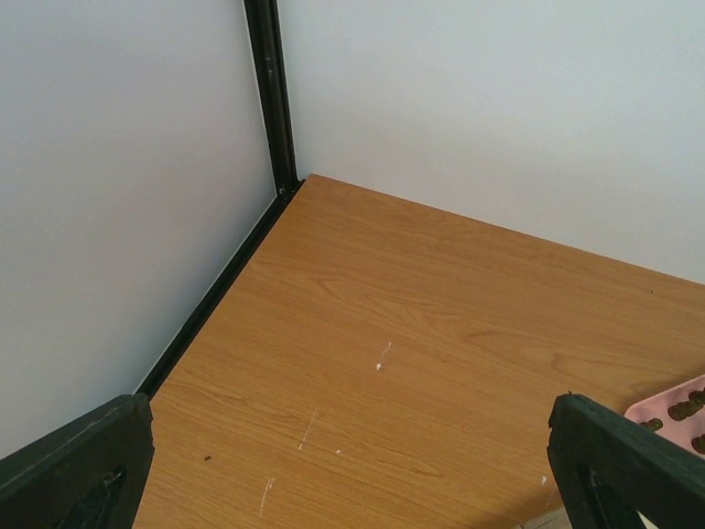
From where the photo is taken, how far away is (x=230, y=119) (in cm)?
56.3

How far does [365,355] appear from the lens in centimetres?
51.8

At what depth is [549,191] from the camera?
22.63 inches

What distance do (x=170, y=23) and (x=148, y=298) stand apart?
299 mm

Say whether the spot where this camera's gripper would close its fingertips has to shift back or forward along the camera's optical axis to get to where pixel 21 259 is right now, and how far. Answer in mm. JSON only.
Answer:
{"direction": "forward", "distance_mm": 256}

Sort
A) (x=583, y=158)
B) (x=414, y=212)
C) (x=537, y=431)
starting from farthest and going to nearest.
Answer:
(x=414, y=212)
(x=583, y=158)
(x=537, y=431)

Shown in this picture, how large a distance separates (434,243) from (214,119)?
341mm

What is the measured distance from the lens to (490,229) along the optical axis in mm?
645

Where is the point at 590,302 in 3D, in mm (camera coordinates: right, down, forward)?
(322, 47, 567)

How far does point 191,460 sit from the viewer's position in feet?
1.446

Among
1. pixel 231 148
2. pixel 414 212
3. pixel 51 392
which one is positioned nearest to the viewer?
pixel 51 392

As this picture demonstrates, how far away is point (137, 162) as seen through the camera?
1.431 ft

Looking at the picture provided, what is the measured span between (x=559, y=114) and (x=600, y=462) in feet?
1.675

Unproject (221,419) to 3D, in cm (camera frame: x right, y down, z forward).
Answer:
(-13.8, 16.6, 46.7)

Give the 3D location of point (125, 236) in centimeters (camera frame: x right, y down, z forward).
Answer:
(-23.5, -3.2, 45.1)

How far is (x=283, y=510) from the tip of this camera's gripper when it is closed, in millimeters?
382

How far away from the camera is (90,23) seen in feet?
1.137

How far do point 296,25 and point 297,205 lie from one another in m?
0.248

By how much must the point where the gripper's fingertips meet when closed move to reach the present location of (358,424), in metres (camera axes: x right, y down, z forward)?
(0.010, 0.137, 0.371)

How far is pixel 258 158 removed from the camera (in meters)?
0.657

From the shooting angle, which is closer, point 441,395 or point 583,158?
point 441,395

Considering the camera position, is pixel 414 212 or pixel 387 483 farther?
pixel 414 212

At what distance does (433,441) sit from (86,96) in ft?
1.526

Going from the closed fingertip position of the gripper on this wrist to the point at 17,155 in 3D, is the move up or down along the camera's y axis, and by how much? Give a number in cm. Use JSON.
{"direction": "up", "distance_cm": 11.8}

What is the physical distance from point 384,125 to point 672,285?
45.3cm

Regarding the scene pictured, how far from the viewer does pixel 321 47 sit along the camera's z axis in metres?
0.549

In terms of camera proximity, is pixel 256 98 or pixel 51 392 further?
pixel 256 98
